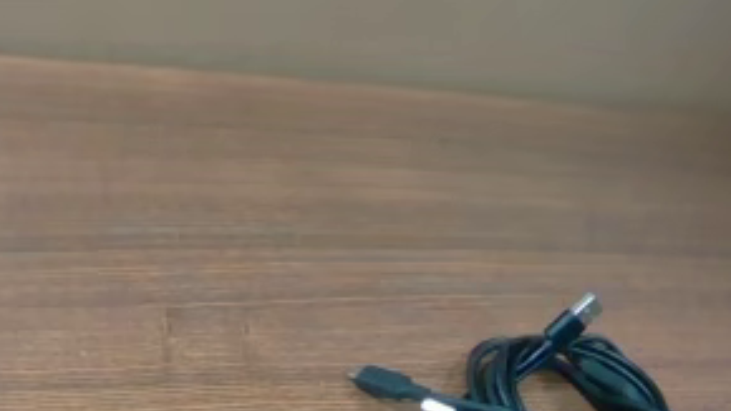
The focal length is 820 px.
I'm wondering how far the surface at (142, 278) is from the surface at (1, 39). [cm] Format: JSON
Answer:
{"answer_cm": 28.3}
Roughly how much farther back than the surface at (528, 334) is the surface at (81, 34) (cm)? Format: JSON
Answer:
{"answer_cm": 15.5}
What's the distance from my viewpoint to the surface at (1, 39) (cm)? Format: JSON
Answer:
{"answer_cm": 57.0}
Along the viewing direction, how far away is the surface at (379, 394) (cm)? Format: JSON
Answer:
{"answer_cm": 36.5}
What's the depth to the surface at (417, 124) (cm)? Format: JSON
Answer:
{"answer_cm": 61.8}
